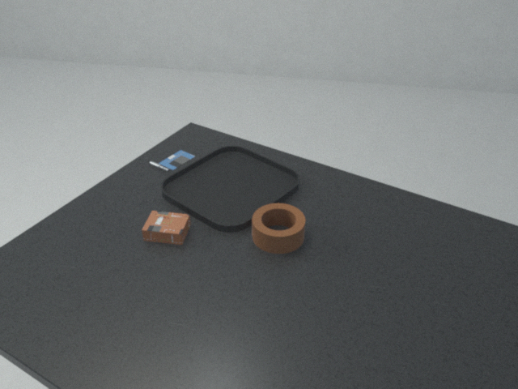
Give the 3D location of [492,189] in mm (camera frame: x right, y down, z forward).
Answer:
(1297, -29, 2838)

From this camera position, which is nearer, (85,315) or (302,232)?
(85,315)

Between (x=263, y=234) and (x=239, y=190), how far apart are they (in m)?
0.225

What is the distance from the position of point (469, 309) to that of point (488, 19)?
3.205 meters

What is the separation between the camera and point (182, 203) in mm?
1200

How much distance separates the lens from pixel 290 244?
1079mm

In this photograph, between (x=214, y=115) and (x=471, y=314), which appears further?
(x=214, y=115)

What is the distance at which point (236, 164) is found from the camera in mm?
1367

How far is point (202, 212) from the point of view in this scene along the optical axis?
119.7 cm

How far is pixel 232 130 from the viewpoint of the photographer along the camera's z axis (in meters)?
3.375

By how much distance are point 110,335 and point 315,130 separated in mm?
2623

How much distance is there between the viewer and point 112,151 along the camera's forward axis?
3157mm

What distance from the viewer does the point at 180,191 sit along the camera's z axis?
1.265 m

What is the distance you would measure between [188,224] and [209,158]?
0.292 metres

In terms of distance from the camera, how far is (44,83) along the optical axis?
396.2cm

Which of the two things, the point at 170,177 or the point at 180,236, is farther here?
the point at 170,177

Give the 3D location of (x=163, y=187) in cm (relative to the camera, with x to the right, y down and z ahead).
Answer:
(-23.7, -1.7, 127.4)
